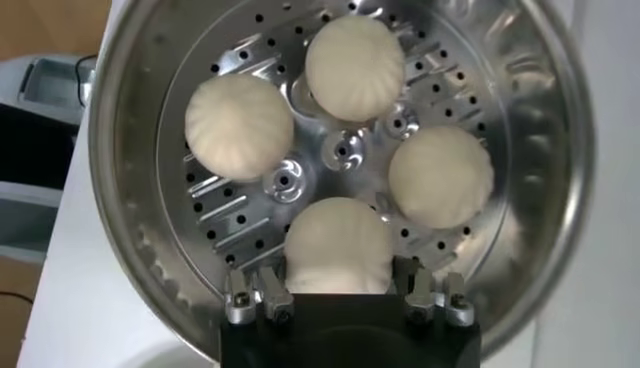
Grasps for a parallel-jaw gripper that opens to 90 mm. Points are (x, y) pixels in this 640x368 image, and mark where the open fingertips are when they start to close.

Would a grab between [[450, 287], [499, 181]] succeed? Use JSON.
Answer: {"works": false, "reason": "slips"}

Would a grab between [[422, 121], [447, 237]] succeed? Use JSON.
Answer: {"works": true}

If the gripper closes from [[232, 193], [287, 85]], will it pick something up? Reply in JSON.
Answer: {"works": true}

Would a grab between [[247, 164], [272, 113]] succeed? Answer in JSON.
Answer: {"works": false, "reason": "too_narrow"}

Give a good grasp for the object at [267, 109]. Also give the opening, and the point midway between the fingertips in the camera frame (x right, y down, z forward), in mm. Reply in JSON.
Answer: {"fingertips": [[190, 166], [292, 95]], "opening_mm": 90, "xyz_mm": [-59, -40, 238]}

